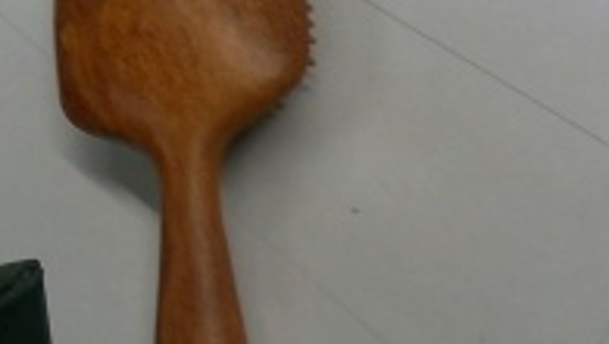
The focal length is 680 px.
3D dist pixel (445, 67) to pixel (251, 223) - 8.5 cm
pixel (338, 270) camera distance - 20.5 cm
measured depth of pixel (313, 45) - 25.2 cm
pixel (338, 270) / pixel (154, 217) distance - 6.6 cm
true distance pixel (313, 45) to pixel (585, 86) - 9.4 cm
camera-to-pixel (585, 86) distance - 22.3 cm
